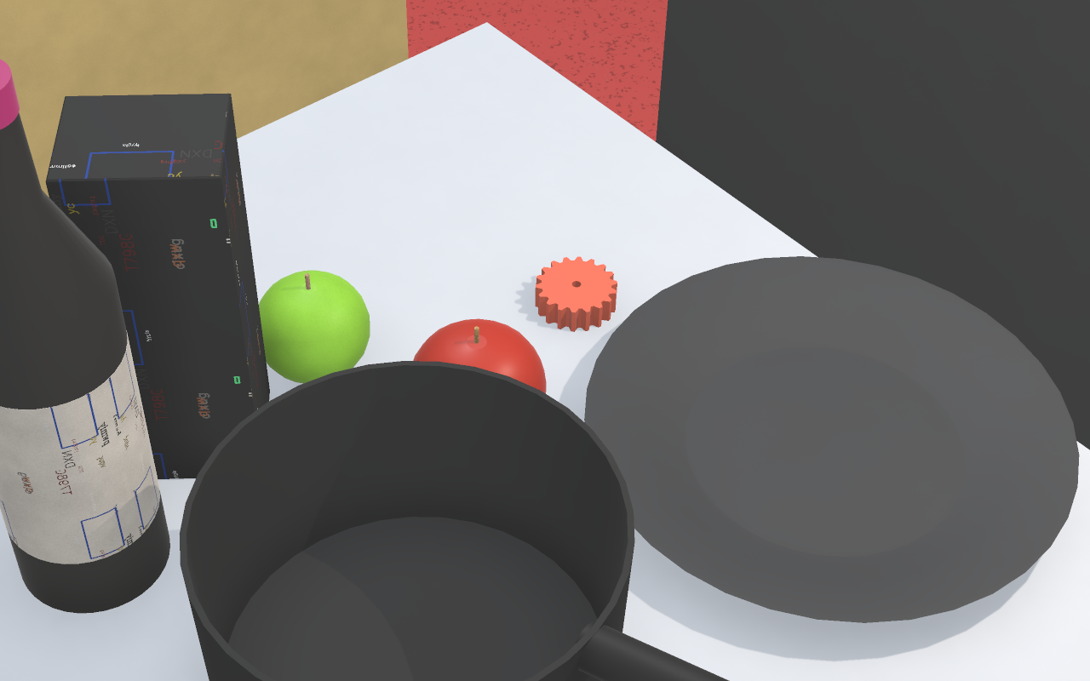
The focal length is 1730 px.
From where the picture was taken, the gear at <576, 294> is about 1.02 meters away.
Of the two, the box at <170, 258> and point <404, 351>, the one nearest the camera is the box at <170, 258>.
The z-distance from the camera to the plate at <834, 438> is 0.96 meters.
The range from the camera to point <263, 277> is 1.04 meters.
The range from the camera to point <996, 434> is 0.95 meters.
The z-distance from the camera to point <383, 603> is 0.87 meters.
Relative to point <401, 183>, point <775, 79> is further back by 0.22 meters.
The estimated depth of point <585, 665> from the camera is 0.72 meters.
